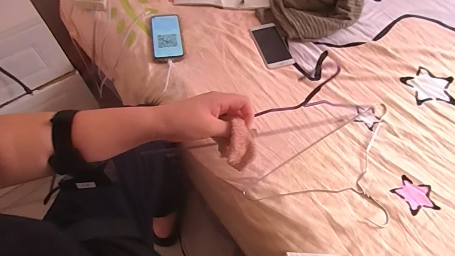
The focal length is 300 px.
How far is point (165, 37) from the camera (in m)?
0.771
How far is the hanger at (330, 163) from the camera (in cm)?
61.2
